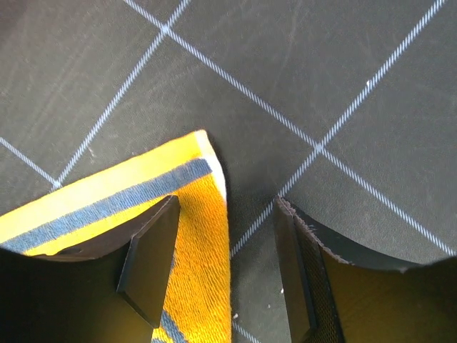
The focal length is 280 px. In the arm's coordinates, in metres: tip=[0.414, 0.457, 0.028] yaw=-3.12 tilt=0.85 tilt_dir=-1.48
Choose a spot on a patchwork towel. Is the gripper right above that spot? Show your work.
Patchwork towel: pixel (183, 168)
Spot straight below the gripper: (224, 204)
Error right in the picture ≈ -0.023 m
Error up in the picture ≈ 0.019 m
Picture right, in the arm's axes = (cos(yaw), sin(yaw)) = (cos(-3.12), sin(-3.12)) = (-1.000, -0.022)
Picture up, in the arm's axes = (-sin(yaw), cos(yaw)) = (0.022, -1.000)
Move = error right × picture right + error up × picture up = -0.023 × (-1.000, -0.022) + 0.019 × (0.022, -1.000) = (0.023, -0.018) m
Target = tip + move = (0.414, 0.457) + (0.023, -0.018) = (0.437, 0.439) m
Length of the move = √(0.023² + (-0.018)²) = 0.029 m
Lined up (within 0.02 m)? 0.029 ≥ 0.02, so no
